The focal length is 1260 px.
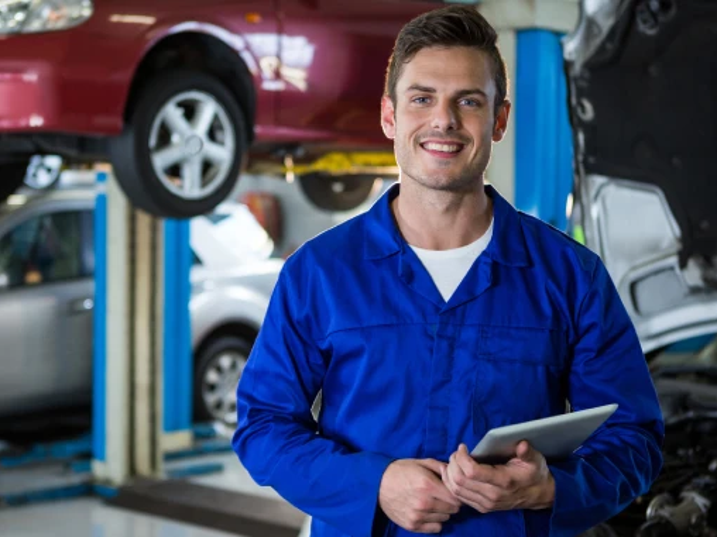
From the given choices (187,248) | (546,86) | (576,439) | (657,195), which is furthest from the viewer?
(187,248)

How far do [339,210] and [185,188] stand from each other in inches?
84.2

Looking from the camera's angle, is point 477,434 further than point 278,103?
No

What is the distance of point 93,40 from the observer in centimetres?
399

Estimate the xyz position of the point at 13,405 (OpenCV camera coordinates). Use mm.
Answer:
(-1680, 667, 6112)

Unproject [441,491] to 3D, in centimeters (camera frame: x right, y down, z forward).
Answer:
(10, 26, 147)

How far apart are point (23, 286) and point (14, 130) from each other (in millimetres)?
2230

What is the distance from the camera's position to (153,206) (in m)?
4.15

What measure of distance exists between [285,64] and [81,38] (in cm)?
79

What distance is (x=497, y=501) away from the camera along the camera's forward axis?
1462 millimetres

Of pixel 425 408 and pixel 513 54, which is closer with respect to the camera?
pixel 425 408

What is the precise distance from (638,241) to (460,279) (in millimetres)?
1523

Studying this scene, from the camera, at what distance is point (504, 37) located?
4.11 m

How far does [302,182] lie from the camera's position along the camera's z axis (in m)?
6.30

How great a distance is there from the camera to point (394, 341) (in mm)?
1573

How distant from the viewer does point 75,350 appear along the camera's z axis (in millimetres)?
6299

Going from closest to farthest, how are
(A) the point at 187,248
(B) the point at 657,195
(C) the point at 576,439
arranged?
(C) the point at 576,439 → (B) the point at 657,195 → (A) the point at 187,248

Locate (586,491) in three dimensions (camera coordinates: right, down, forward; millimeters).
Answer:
(275, 269, 1532)

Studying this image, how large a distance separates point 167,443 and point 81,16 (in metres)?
2.77

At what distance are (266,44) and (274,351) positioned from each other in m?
2.93

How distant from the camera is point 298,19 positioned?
4.51 meters

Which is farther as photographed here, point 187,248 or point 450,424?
point 187,248

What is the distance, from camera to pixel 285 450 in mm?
1555
